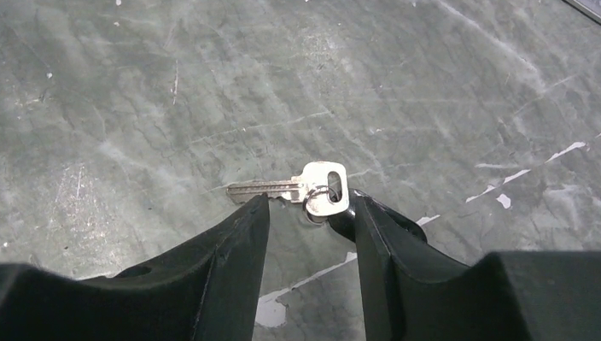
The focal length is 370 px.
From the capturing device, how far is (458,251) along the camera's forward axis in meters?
0.172

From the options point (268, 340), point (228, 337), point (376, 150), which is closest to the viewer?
point (228, 337)

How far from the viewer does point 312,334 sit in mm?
158

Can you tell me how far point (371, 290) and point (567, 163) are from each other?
15.9cm

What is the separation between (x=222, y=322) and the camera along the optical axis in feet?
0.273

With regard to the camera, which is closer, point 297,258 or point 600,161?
point 297,258

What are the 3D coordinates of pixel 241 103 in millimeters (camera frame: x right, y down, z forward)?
(-27, -31, 172)

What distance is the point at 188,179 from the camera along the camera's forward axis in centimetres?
16.3

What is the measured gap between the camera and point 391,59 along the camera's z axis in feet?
0.610

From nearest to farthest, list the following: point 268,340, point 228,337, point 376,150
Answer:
point 228,337, point 268,340, point 376,150

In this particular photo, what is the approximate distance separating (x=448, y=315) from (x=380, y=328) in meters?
0.041

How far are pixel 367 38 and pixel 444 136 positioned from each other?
64 mm

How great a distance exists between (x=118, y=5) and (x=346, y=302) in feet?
0.556

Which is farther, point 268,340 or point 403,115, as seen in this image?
point 403,115

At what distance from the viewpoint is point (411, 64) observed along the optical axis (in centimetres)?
18.7

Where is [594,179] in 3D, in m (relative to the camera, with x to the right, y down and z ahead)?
(0.160, 0.005, 0.189)

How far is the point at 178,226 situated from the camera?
0.159 m

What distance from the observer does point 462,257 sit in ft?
0.564

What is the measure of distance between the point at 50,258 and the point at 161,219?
4.3 centimetres

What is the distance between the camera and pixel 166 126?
16.6 cm

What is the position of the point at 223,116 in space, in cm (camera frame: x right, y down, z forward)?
(-3.5, -2.4, 17.0)

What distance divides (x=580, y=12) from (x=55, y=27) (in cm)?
28.3

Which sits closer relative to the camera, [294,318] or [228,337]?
[228,337]
